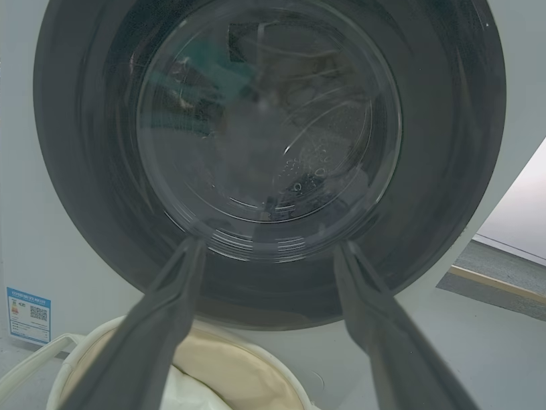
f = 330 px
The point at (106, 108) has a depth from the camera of thirty-six centimetres.
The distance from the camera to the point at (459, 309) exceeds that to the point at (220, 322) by seventy-four centimetres.
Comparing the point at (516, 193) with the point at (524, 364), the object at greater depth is the point at (516, 193).
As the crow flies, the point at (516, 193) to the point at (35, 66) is one hundred eighty-four centimetres.
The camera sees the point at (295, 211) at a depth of forty-six centimetres.
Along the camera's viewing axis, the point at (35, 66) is thirty-three centimetres out.
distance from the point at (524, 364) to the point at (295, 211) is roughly one hundred twelve centimetres
